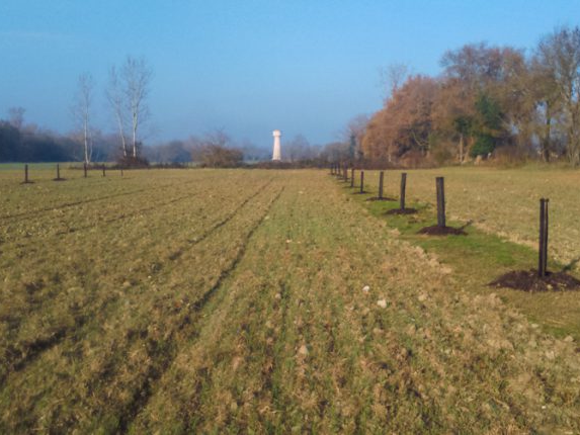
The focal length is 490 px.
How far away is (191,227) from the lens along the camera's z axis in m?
11.9

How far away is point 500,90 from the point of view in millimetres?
51948

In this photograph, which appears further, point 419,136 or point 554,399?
point 419,136

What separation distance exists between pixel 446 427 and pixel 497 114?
60.7m

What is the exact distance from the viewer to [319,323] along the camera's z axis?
16.6 feet

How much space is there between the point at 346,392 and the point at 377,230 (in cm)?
833

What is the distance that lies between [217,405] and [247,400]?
0.71ft

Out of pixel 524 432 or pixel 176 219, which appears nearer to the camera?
pixel 524 432

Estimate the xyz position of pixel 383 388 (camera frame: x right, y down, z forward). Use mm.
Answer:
(693, 1274, 3594)

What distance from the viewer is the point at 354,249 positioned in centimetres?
917

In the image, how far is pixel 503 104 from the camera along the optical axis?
54.3 m

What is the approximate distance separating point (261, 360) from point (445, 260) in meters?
4.88

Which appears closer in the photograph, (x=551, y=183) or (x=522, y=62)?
(x=551, y=183)

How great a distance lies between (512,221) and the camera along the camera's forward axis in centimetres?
1219

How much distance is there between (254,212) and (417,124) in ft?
193

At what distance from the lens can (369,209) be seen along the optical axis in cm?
1628

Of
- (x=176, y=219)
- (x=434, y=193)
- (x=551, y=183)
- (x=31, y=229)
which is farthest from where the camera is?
(x=551, y=183)

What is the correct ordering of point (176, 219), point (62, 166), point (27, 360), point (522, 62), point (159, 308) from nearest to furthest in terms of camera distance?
point (27, 360) < point (159, 308) < point (176, 219) < point (522, 62) < point (62, 166)

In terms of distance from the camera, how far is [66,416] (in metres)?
3.32

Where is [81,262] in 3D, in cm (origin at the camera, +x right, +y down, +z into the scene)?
(-334, 72, 790)

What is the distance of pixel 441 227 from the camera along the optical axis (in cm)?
1082

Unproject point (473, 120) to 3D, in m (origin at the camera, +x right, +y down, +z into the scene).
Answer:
(22.95, -12.10, 60.29)

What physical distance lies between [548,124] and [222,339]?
50977 millimetres
